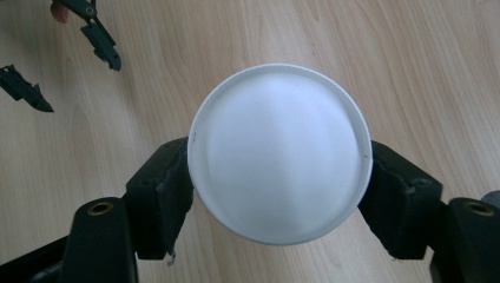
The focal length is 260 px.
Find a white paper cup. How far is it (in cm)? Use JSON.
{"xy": [280, 144], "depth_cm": 8.3}
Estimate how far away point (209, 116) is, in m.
0.084
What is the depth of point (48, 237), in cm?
26.3
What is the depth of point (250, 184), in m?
0.081
